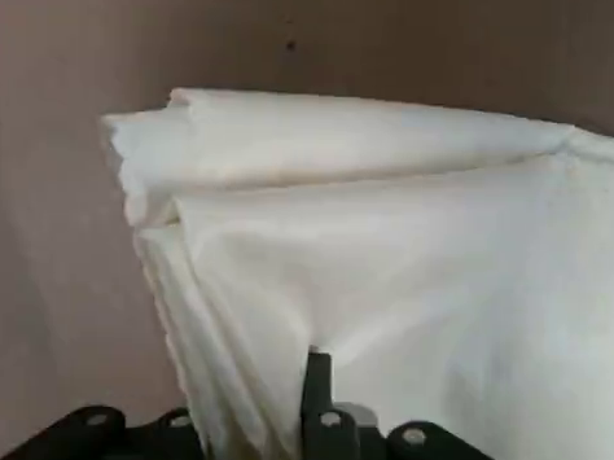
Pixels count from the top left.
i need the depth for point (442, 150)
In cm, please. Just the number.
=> 16.0
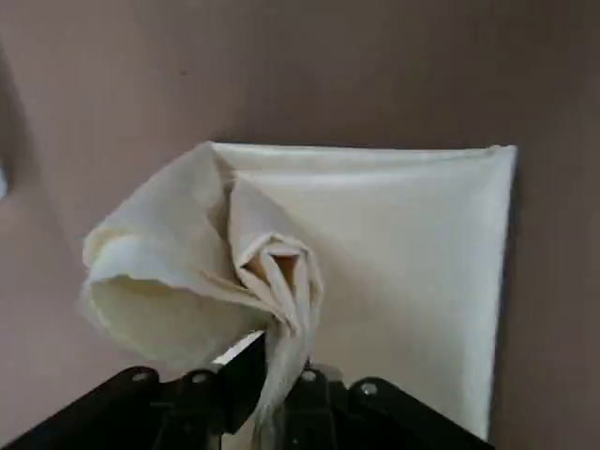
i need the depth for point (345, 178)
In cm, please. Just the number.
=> 20.6
